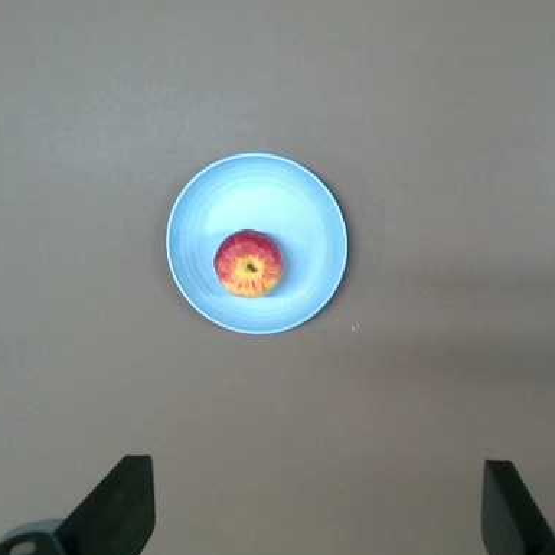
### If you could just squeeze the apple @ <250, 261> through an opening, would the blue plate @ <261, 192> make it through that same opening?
no

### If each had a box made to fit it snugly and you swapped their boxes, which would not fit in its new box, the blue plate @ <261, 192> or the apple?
the blue plate

